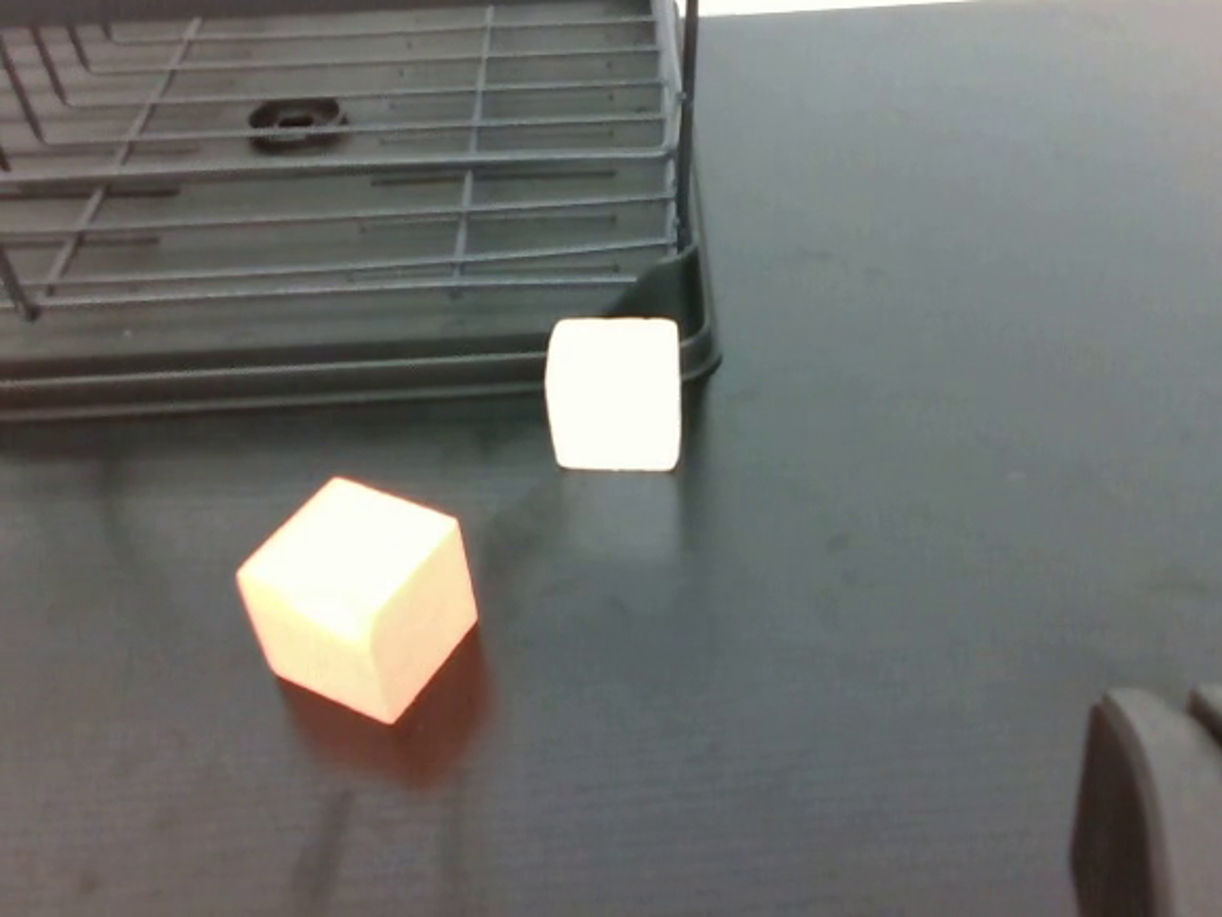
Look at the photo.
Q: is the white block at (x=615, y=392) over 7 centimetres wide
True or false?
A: false
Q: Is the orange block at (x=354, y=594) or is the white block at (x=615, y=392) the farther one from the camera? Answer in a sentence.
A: The white block is farther.
